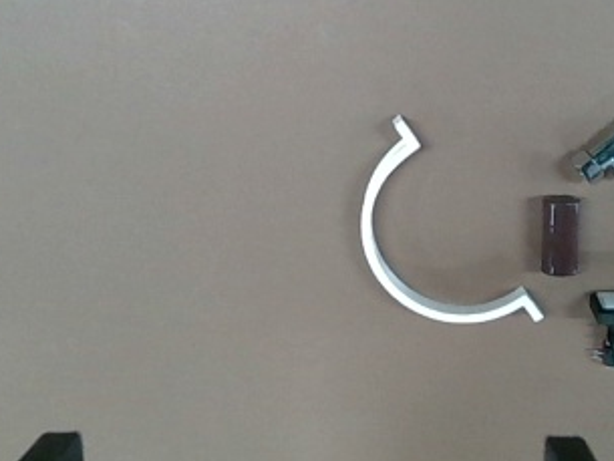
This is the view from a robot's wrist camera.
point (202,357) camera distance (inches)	27
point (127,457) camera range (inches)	29
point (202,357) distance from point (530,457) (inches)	12
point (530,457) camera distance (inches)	27
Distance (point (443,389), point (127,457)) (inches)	12
